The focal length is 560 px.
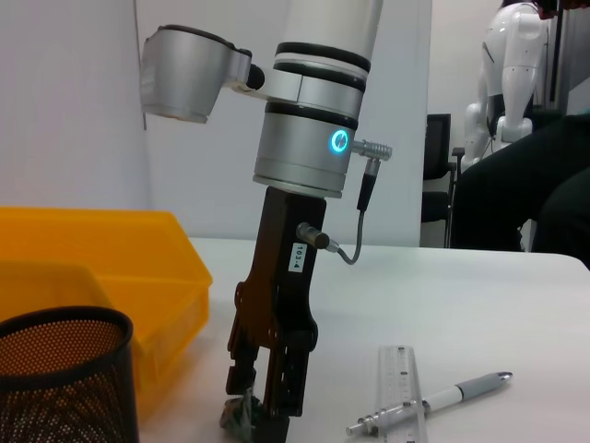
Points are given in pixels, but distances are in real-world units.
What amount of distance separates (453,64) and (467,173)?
4.744 feet

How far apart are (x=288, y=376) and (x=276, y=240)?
0.250 feet

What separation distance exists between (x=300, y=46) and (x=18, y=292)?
244mm

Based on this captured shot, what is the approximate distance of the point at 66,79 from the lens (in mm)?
640

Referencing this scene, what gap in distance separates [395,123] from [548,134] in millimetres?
552

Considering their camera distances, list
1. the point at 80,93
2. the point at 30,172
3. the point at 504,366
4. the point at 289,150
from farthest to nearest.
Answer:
the point at 80,93 > the point at 30,172 > the point at 504,366 > the point at 289,150

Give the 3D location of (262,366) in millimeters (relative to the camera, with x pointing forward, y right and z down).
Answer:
(470, -22, 120)

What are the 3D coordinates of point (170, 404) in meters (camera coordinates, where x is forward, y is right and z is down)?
(0.419, -0.088, 0.134)

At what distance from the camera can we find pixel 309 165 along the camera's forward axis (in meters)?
0.309

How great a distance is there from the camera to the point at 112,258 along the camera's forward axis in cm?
50.0

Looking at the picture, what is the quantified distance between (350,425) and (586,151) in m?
0.939

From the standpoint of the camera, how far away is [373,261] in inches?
28.40

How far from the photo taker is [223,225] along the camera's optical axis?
2.752ft

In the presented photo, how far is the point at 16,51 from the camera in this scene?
21.96 inches

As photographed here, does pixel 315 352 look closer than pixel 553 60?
Yes

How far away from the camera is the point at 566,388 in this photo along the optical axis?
1.416 ft

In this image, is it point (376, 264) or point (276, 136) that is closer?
point (276, 136)

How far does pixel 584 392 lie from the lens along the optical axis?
425 mm

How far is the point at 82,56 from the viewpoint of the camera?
26.26 inches

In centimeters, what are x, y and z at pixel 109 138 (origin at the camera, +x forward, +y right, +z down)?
(73.3, -23.3, -11.0)

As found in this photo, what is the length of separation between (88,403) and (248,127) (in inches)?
22.17

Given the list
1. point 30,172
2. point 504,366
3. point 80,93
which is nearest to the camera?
point 504,366

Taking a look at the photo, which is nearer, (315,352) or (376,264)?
(315,352)
